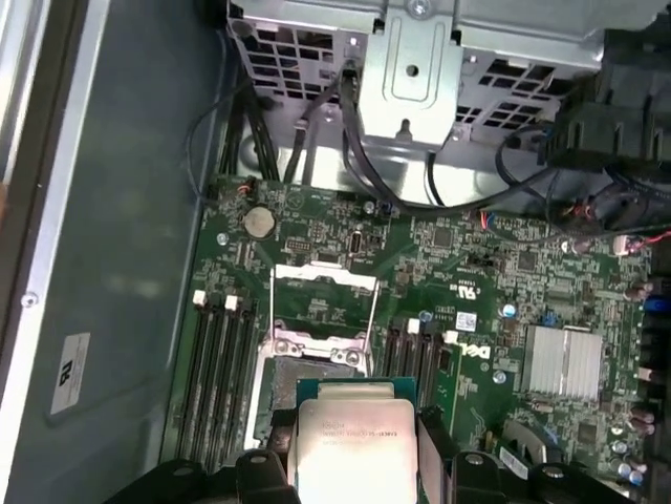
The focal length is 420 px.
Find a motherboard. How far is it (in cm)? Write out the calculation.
Pixel: (511, 324)
Opposite edges: (183, 317), (637, 382)
Apparent size = sqrt((637 - 183)^2 + (382 - 317)^2) = 459 px
True size: about 30.2 cm
Distance = focal length * true size / apparent size = 420 * 30.2 / 459 = 27.6 cm
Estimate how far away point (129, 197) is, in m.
0.189
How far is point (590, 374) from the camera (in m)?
0.259
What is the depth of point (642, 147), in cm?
20.9
